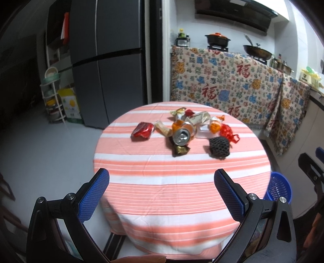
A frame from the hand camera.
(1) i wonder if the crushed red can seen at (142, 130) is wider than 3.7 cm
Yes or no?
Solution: Yes.
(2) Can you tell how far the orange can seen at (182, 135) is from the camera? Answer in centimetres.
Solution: Close to 36.5 cm.
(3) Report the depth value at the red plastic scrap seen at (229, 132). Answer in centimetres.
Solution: Looks like 39.8 cm.
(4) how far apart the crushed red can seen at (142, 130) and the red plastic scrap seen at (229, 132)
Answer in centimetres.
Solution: They're about 29.6 cm apart.
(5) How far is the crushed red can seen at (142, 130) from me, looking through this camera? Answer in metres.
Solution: Roughly 0.398 m.
